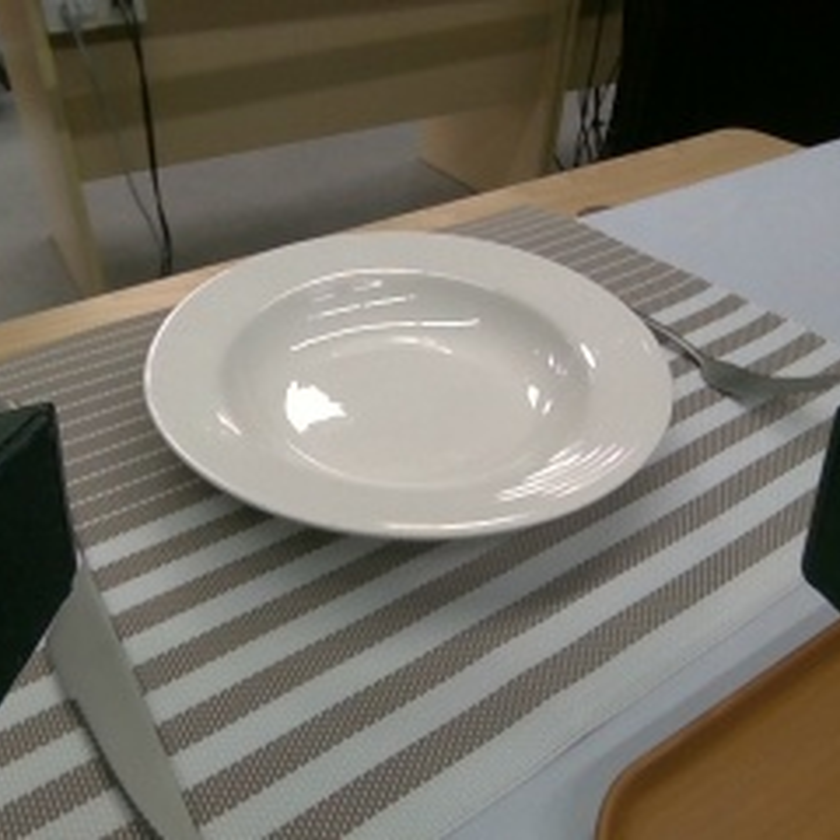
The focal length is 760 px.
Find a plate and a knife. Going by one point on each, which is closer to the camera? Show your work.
Plate: at (411, 372), depth ~ 35.2 cm
Knife: at (113, 701), depth ~ 23.0 cm
Comparison: 23.0 < 35.2
Answer: knife
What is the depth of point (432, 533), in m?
0.238
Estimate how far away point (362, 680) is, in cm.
23.7
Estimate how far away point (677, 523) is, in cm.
28.8
